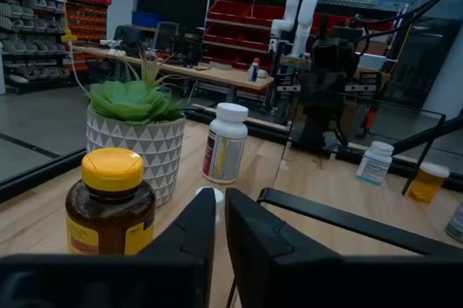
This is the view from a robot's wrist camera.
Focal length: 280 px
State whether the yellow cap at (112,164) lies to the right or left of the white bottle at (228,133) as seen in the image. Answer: Left
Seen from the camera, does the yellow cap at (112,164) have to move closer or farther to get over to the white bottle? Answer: Farther
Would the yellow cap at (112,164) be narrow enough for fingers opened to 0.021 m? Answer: No
